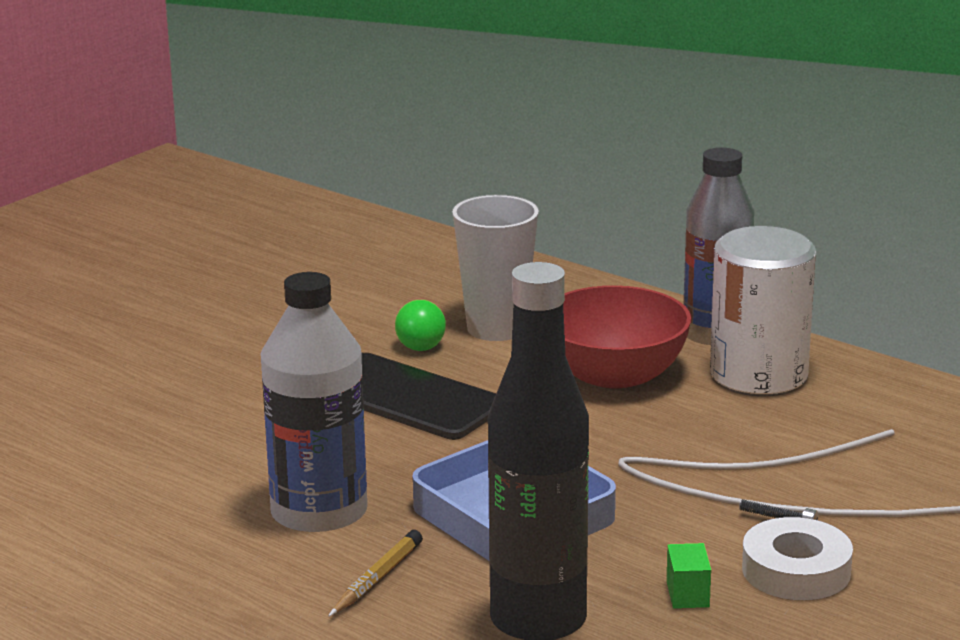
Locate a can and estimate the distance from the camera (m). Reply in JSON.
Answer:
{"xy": [762, 310], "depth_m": 1.503}

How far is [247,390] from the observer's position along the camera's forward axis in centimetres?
155.7

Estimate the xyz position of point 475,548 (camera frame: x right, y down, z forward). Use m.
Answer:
(-0.003, 0.149, 1.343)

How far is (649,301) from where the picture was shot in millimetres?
1597

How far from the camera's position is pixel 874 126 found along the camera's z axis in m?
4.53

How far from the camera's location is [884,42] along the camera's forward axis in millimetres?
4866

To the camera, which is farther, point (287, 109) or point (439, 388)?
point (287, 109)

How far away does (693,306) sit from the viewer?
5.289 ft

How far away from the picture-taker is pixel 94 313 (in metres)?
1.69

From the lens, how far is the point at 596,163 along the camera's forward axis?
4.35 meters

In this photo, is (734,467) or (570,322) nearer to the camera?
(734,467)

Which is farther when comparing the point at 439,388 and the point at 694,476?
the point at 439,388

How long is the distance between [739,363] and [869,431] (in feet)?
0.36

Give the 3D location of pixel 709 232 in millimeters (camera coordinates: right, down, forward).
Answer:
(176, -67, 1578)

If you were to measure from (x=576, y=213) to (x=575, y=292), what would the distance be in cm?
251.4

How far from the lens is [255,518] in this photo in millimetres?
1386

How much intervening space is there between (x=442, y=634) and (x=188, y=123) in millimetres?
3464

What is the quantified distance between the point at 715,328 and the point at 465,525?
297mm
